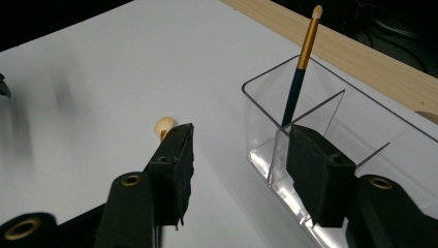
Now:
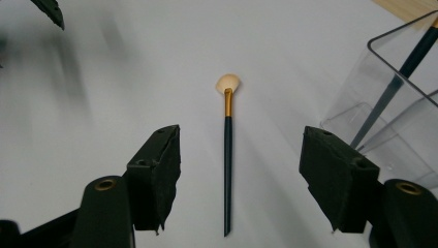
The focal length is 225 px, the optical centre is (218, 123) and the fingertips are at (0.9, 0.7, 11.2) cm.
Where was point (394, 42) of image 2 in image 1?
[274, 85]
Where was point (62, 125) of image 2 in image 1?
[4, 183]
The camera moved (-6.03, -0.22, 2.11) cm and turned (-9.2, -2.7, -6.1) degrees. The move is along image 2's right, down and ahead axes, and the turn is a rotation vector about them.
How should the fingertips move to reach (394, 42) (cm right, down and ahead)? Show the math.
Same point in image 1: (274, 85)
Lens distortion: small
Corrected for the turn = (274, 85) rotated by (9.2, 2.7, 6.1) degrees = (294, 53)
Parallax in x = 294 - 394 = -100 px
Pixels from centre = 294 - 218 = 76 px
Depth = (focal length * move right - pixels from centre * move ahead) / parallax = (225 * (-6.03) - 76 * 2.11) / (-100) = (-1356.75 - 160.36) / (-100) = -1517.11 / (-100) = 15.2 cm
Right of the camera = (x - centre x) * depth / focal length = (394 - 218) * 15.2 / 225 = 11.9 cm
Down from the camera = (y - centre y) * depth / focal length = (42 - 123) * 15.2 / 225 = -5.5 cm
Offset = (right, down, depth) - fingertips = (11.9, -5.5, 15.2) - (0.9, 0.7, 11.2) = (11.0, -6.2, 4.0) cm
Between the fingers? no
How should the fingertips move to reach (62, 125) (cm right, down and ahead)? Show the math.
Same point in image 1: (4, 183)
Lens distortion: small
Corrected for the turn = (4, 183) rotated by (9.2, 2.7, 6.1) degrees = (24, 123)
Parallax in x = 24 - 62 = -38 px
Pixels from centre = 24 - 218 = -194 px
Depth = (focal length * move right - pixels from centre * move ahead) / parallax = (225 * (-6.03) - (-194) * 2.11) / (-38) = (-1356.75 - (-409.34)) / (-38) = -947.41 / (-38) = 24.9 cm
Right of the camera ~ -17.4 cm
Down from the camera ~ 0.2 cm
Offset = (right, down, depth) - fingertips = (-17.4, 0.2, 24.9) - (0.9, 0.7, 11.2) = (-18.3, -0.5, 13.7) cm
Between the fingers? no
